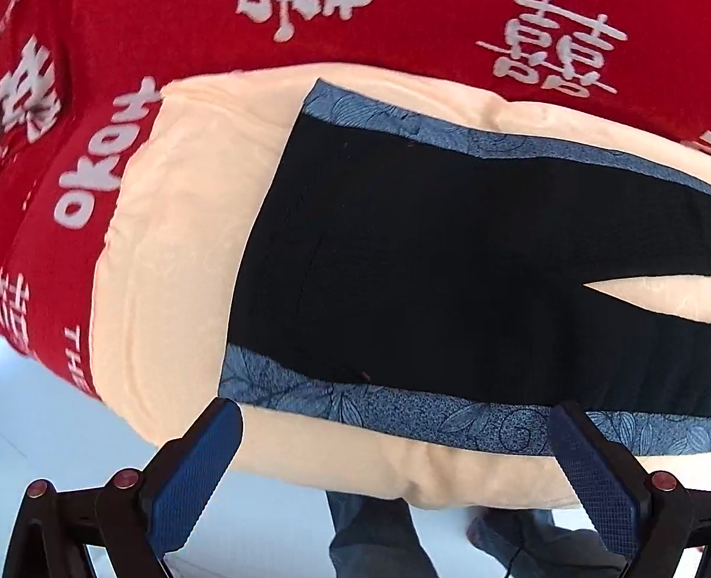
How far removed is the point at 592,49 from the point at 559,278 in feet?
1.051

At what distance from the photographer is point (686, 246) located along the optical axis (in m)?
0.310

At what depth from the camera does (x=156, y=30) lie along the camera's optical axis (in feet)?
1.240

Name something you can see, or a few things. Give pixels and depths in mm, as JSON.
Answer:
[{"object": "black pants", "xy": [485, 269], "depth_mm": 334}]

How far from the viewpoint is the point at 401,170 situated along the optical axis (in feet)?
1.226

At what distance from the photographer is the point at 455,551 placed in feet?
2.158

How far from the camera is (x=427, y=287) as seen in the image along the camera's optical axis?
12.93 inches

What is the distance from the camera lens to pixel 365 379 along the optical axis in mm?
308

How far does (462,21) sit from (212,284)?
432 millimetres

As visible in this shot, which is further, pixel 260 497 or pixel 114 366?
pixel 260 497

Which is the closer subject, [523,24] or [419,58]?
[523,24]

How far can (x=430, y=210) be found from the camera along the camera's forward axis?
1.172 feet

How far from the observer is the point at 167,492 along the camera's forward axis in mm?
70

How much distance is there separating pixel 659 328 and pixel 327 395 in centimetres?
33.8

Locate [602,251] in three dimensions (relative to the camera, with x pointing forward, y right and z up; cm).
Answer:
(32.9, 26.3, 4.2)

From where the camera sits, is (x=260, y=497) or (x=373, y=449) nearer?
(x=373, y=449)

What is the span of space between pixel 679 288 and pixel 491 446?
285 millimetres

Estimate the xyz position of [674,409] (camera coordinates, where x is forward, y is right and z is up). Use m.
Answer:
(0.251, 0.318, -0.123)
